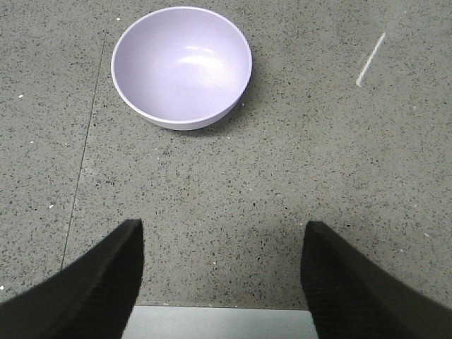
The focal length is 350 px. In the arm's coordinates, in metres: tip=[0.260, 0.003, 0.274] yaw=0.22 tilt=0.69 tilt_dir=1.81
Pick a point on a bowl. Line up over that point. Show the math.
Bowl: pixel (181, 61)
Where the gripper would land: (224, 264)
Offset right in the picture ≈ -0.049 m
Offset up in the picture ≈ 0.211 m
Picture right, in the arm's axes = (cos(yaw), sin(yaw)) = (cos(0.22), sin(0.22)) = (0.976, 0.218)
Picture up, in the arm's axes = (-sin(yaw), cos(yaw)) = (-0.218, 0.976)
Move = offset right × picture right + offset up × picture up = -0.049 × (0.976, 0.218) + 0.211 × (-0.218, 0.976) = (-0.094, 0.195) m
New position = tip + move = (0.260, 0.003) + (-0.094, 0.195) = (0.166, 0.198) m
Length of the move = √((-0.094)² + 0.195²) = 0.216 m
Lined up before the move (within 0.02 m)? 0.216 ≥ 0.02, so no
